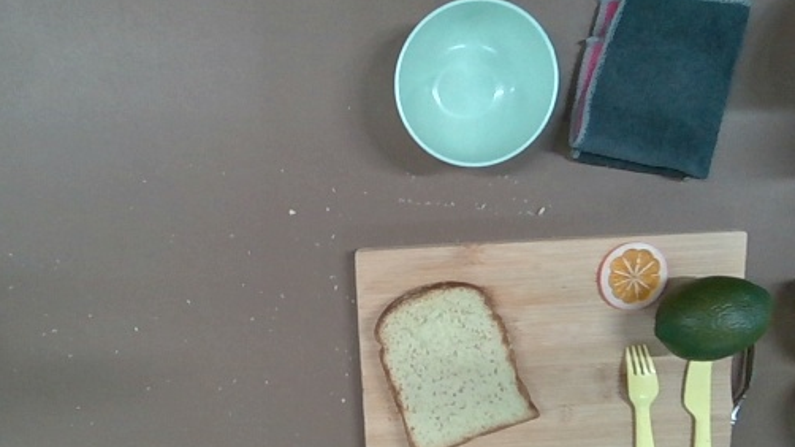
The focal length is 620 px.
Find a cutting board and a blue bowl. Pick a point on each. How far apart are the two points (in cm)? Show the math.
Cutting board: pixel (567, 336), depth ≈ 52.8 cm
Blue bowl: pixel (475, 76), depth ≈ 48.5 cm
Difference in the image plane ≈ 22.8 cm
Depth difference = 52.8 - 48.5 = 4.3 cm
Total distance = sqrt(difference in the image plane^2 + depth difference^2) = sqrt(22.8^2 + 4.3^2) = 23.2 cm
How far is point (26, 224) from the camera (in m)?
0.529
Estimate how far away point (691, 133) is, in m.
0.485
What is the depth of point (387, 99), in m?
0.502
